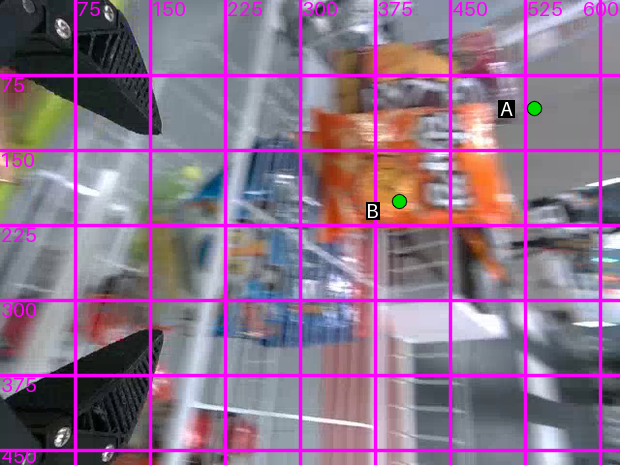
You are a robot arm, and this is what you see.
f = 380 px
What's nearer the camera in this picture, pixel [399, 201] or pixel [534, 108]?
pixel [399, 201]
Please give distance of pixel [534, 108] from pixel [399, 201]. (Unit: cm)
160
